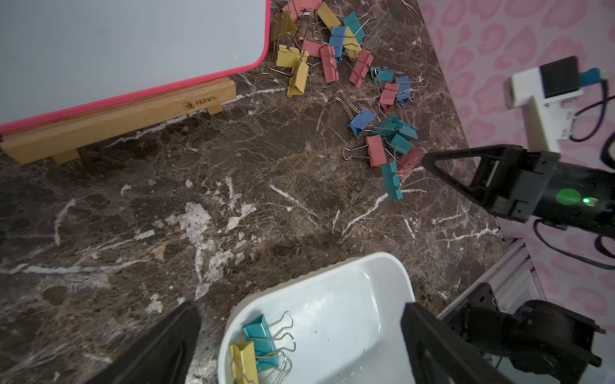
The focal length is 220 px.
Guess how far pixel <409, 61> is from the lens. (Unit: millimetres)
496
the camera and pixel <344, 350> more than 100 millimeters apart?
Yes.
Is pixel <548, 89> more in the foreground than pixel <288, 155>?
Yes.
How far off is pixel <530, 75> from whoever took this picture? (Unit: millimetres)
210
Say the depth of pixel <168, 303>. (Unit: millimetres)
228
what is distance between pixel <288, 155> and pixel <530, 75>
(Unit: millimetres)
273
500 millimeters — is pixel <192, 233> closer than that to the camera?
Yes.
